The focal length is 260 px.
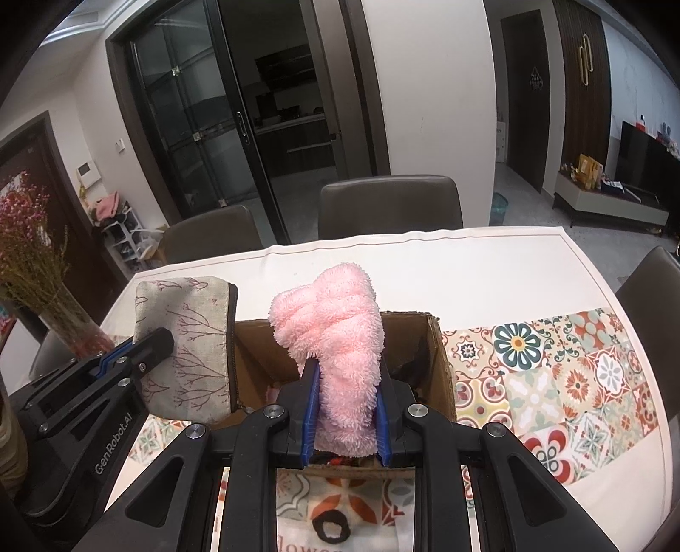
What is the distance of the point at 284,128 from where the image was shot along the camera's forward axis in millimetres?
2840

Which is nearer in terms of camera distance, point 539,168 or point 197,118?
point 197,118

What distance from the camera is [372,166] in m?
1.375

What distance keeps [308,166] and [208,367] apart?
354.6cm

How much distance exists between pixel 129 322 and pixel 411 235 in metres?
0.831

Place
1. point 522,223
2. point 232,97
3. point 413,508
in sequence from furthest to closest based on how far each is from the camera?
1. point 522,223
2. point 232,97
3. point 413,508

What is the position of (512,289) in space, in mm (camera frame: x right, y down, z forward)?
(330, -6, 437)

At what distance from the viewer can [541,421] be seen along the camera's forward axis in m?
0.259

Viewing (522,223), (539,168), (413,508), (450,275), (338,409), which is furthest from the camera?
(539,168)

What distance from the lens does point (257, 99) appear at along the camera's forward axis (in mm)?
2826

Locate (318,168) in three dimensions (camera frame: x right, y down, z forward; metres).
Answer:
(-0.349, -1.673, 3.249)

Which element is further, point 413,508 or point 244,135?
point 244,135

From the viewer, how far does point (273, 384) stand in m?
0.374

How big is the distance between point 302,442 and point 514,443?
0.205ft

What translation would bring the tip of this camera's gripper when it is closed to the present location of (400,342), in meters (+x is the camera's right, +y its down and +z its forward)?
(0.062, 0.018, 0.152)

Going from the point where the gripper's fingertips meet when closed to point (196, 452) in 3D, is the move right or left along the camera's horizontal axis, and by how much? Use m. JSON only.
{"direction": "left", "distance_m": 0.042}

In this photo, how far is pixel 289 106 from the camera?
2.898 metres

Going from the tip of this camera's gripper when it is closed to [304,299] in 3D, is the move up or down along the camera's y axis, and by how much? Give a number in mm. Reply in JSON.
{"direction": "up", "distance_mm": 34}

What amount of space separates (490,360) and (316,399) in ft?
1.174

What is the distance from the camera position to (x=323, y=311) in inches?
4.23

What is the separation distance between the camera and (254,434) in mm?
65

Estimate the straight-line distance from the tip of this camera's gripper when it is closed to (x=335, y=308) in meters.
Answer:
0.039

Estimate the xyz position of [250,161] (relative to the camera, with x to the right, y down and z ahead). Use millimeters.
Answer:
(-561, -785, 1363)

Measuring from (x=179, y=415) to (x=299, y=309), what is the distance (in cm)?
11.2

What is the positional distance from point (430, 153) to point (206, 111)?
1324 millimetres

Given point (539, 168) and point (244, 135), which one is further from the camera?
point (539, 168)

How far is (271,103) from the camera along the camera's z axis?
2.883m
